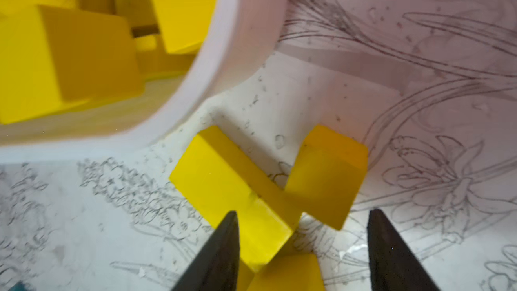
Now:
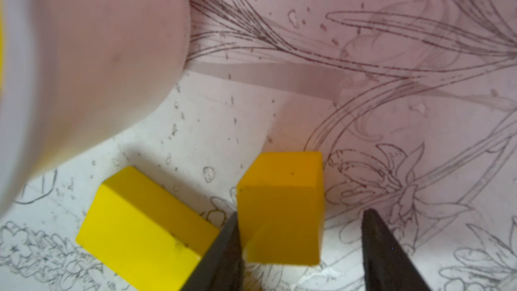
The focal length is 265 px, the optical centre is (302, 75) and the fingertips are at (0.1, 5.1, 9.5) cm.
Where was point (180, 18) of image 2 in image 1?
[281, 4]
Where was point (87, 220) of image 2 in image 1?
[179, 163]
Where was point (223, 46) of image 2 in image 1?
[307, 32]
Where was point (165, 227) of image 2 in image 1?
[243, 178]
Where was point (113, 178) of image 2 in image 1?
[203, 132]
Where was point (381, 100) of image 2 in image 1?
[446, 96]
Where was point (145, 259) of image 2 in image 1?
[223, 203]
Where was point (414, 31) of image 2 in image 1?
[486, 37]
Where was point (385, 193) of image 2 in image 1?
[440, 181]
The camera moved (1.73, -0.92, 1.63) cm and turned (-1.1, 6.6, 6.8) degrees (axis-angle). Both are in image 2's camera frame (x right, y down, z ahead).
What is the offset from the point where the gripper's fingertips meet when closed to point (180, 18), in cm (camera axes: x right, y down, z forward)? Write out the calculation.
Same point in image 1: (281, 4)
Lens distortion: small
Corrected for the turn = (281, 4) rotated by (1.1, -6.6, -6.8) degrees = (241, 2)
Shift in x = 241 - 180 = 61 px
Pixels from centre = 241 - 302 = -61 px
Depth = (focal length · move right - pixels from centre · move ahead) / shift = (265 · 1.73 - (-61) · 1.63) / 61 = (458.45 - (-99.43)) / 61 = 557.88 / 61 = 9.1 cm
Right of the camera ≈ -4.2 cm
Down from the camera ≈ -1.8 cm
From the fingertips = (right, down, depth) - fingertips = (-4.2, -1.8, 9.1) - (0.1, 5.1, 9.5) = (-4.3, -6.9, -0.4) cm
Between the fingers? no
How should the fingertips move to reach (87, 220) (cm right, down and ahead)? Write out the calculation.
Same point in image 1: (179, 163)
Lens distortion: small
Corrected for the turn = (179, 163) rotated by (1.1, -6.6, -6.8) degrees = (153, 179)
Shift in x = 153 - 87 = 66 px
Pixels from centre = 153 - 302 = -149 px
Depth = (focal length · move right - pixels from centre · move ahead) / shift = (265 · 1.73 - (-149) · 1.63) / 66 = (458.45 - (-242.87)) / 66 = 701.32 / 66 = 10.6 cm
Right of the camera ≈ -8.6 cm
Down from the camera ≈ 5.4 cm
From the fingertips = (right, down, depth) - fingertips = (-8.6, 5.4, 10.6) - (0.1, 5.1, 9.5) = (-8.7, 0.3, 1.1) cm
Between the fingers? no
